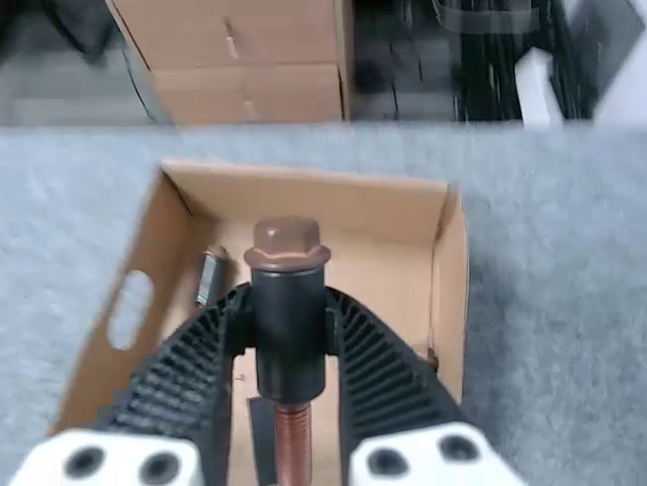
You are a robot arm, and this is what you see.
**How far back from the lens is point (121, 97)?**
About 52.9 in.

**Which is closest to the camera between point (378, 180) and point (381, 174)?**
Point (378, 180).

**From where this photo was taken, how far away is point (205, 271)?**
About 12.3 in.

**Need depth of point (109, 318) from the camera.**
About 10.3 in.

**What's the range from the camera to point (122, 413)?**
About 3.4 in.

